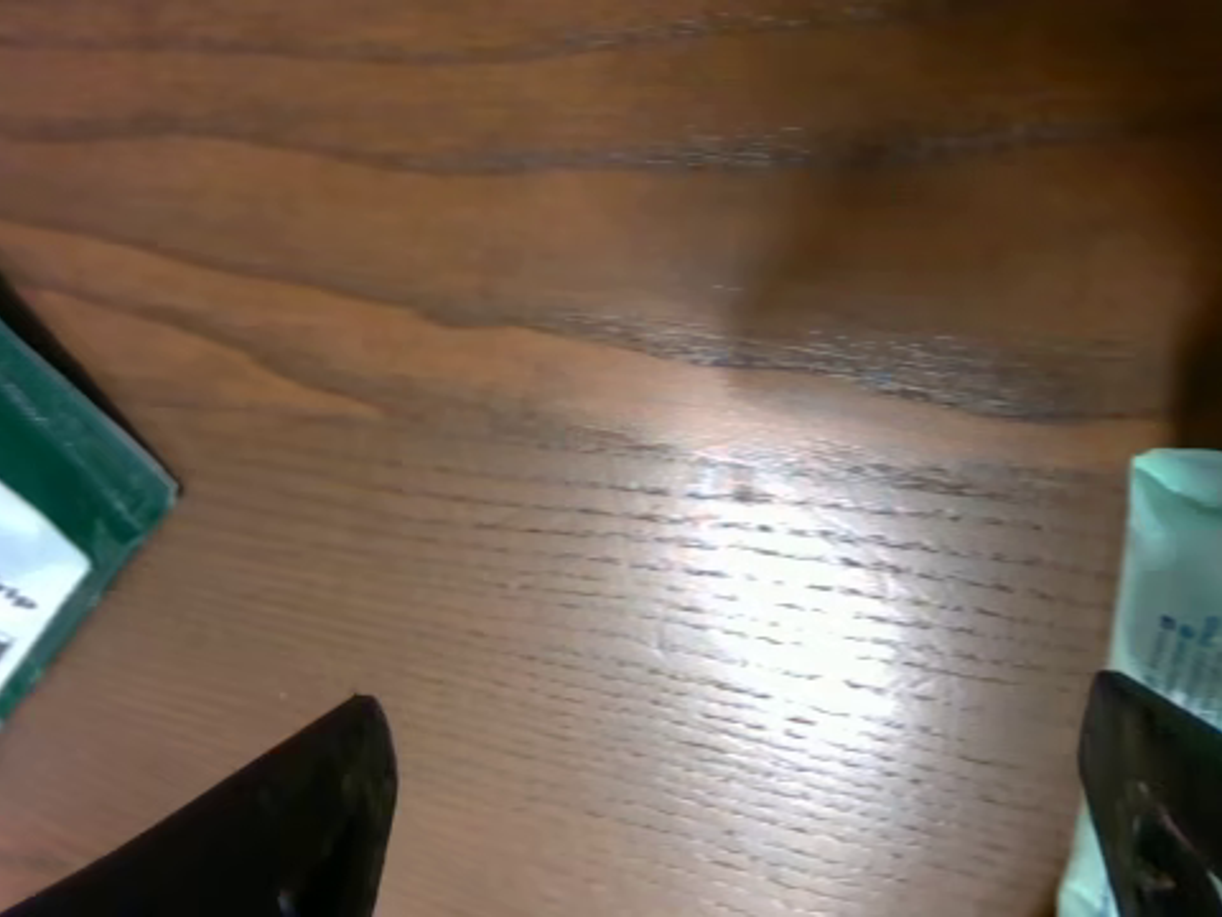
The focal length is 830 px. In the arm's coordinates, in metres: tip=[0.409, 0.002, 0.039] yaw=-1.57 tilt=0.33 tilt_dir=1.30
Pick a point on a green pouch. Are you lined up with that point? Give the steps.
Green pouch: at (42, 492)
Going straight down, the gripper lands at: (815, 569)
Error right in the picture ≈ -0.188 m
Error up in the picture ≈ -0.010 m, ignoring height (the point only appears above the landing spot because of the viewpoint)
Picture right, in the arm's axes = (cos(yaw), sin(yaw)) = (cos(-1.57), sin(-1.57)) = (0.001, -1.000)
Picture up, in the arm's axes = (-sin(yaw), cos(yaw)) = (1.000, 0.001)
Move = error right × picture right + error up × picture up = -0.188 × (0.001, -1.000) + (-0.010) × (1.000, 0.001) = (-0.010, 0.188) m
Goal = tip + move = (0.409, 0.002) + (-0.010, 0.188) = (0.399, 0.190) m
Length of the move = √((-0.010)² + 0.188²) = 0.188 m
Lined up (within 0.02 m)? 0.188 ≥ 0.02, so no
